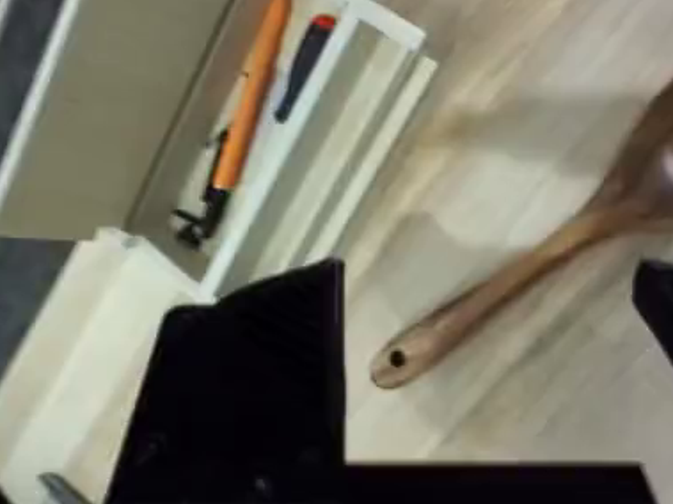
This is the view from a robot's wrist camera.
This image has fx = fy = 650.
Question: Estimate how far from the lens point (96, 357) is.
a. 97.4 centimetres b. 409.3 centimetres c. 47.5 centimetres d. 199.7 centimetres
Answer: c. 47.5 centimetres

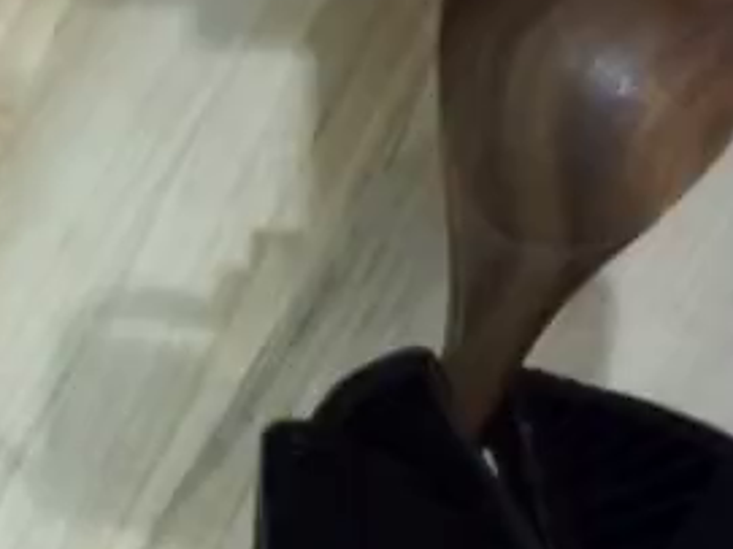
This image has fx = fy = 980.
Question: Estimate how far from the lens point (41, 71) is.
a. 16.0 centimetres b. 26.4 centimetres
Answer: b. 26.4 centimetres

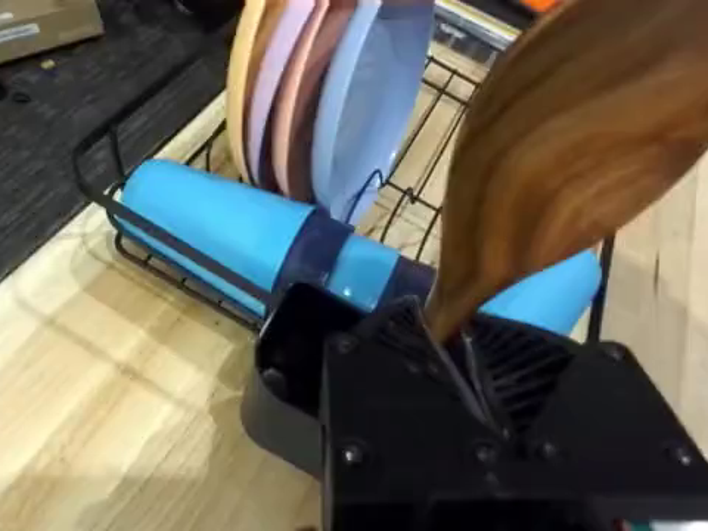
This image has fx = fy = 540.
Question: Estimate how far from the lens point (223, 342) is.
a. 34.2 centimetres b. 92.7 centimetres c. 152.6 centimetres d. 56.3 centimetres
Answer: a. 34.2 centimetres

